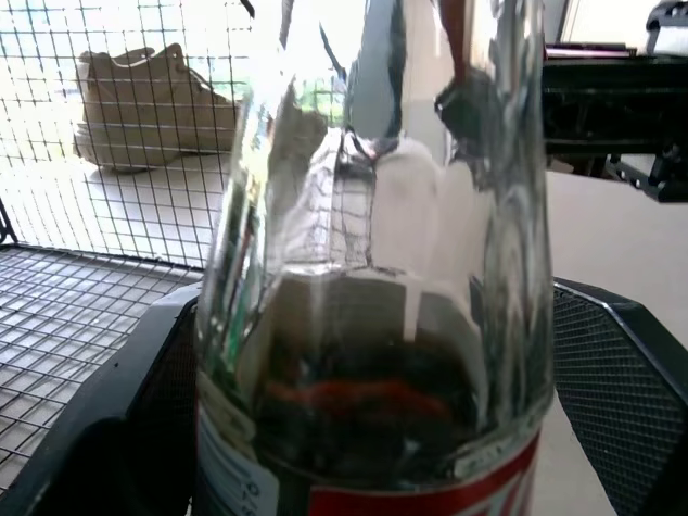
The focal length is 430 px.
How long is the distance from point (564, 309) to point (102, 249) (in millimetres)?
317

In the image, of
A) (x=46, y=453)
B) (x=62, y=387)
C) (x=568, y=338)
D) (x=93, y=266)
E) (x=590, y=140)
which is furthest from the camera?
(x=93, y=266)

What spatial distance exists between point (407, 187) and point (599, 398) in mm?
49

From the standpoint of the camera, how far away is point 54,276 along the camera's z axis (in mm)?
277

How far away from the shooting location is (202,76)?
513 mm

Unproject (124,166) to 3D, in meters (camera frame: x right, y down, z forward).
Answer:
(-0.245, -0.102, 0.474)

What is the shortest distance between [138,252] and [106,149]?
0.224m

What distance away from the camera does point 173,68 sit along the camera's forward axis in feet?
1.547

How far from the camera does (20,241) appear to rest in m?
0.316

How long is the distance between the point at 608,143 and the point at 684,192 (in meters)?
0.034

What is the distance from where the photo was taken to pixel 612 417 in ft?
0.222

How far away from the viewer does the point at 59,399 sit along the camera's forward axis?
18.5 cm

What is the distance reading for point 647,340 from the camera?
0.212ft

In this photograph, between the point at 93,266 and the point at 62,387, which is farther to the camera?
the point at 93,266

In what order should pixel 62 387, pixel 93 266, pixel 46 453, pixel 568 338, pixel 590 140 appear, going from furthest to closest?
pixel 93 266
pixel 62 387
pixel 590 140
pixel 568 338
pixel 46 453

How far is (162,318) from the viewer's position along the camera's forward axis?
69mm

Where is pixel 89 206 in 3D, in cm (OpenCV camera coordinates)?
(-23.0, -4.6, 38.3)

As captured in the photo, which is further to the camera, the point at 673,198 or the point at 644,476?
the point at 673,198

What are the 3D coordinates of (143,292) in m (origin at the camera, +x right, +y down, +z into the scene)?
(-0.125, 0.022, 0.265)

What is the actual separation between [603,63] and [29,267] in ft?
1.106

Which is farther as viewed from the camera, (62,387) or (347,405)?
(62,387)

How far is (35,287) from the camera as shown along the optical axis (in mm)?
266
